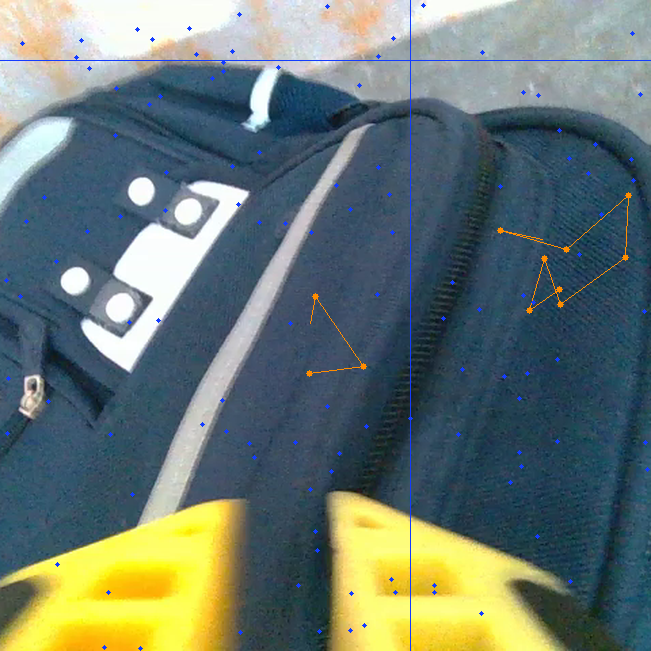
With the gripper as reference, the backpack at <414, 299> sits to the right.
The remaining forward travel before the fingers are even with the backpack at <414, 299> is 34 mm.
